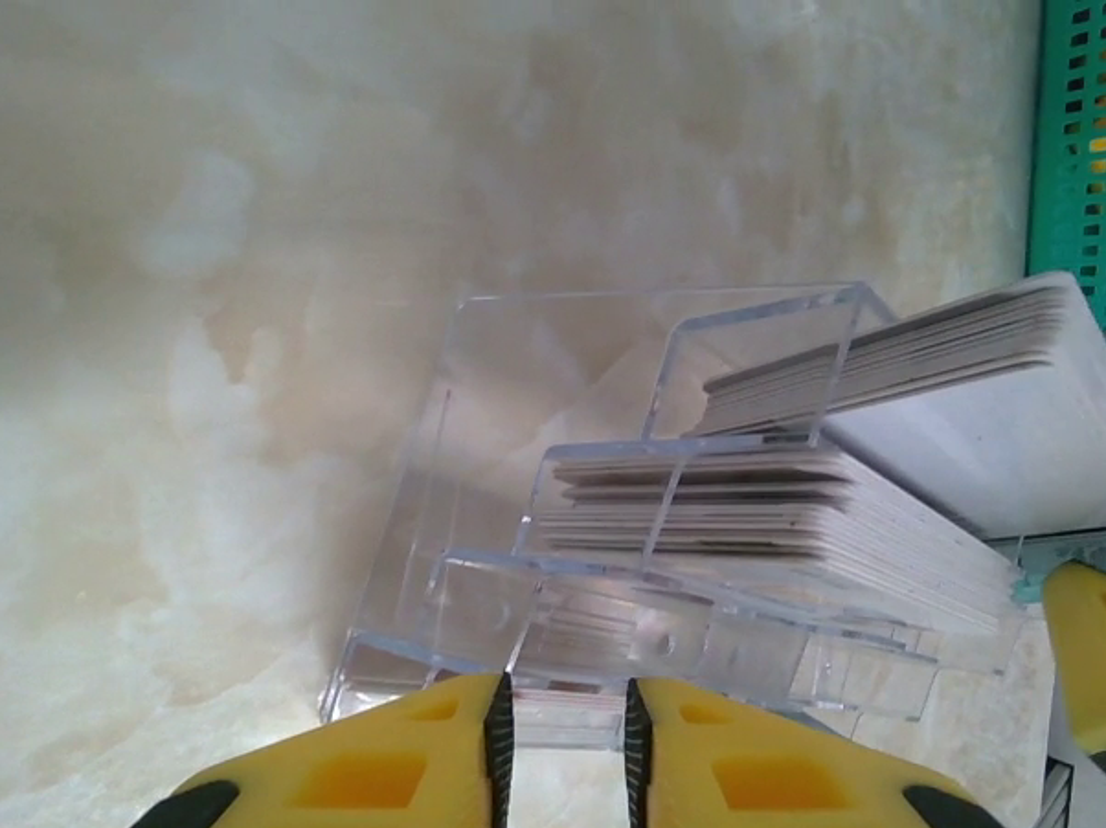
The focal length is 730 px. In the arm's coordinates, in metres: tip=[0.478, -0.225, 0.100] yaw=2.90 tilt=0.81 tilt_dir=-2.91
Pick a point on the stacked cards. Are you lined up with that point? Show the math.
Stacked cards: at (779, 516)
Where the gripper would land if lowered straight down: (306, 572)
Gap right in the picture ≈ 0.027 m
Gap up in the picture ≈ 0.023 m
Picture right, in the arm's axes = (cos(yaw), sin(yaw)) = (cos(2.90), sin(2.90)) = (-0.971, 0.239)
Picture up, in the arm's axes = (-sin(yaw), cos(yaw)) = (-0.239, -0.971)
Move = gap right × picture right + gap up × picture up = 0.027 × (-0.971, 0.239) + 0.023 × (-0.239, -0.971) = (-0.032, -0.016) m
Goal = tip + move = (0.478, -0.225) + (-0.032, -0.016) = (0.446, -0.241) m
Length of the move = √((-0.032)² + (-0.016)²) = 0.036 m
Lined up (within 0.02 m)? 0.036 ≥ 0.02, so no
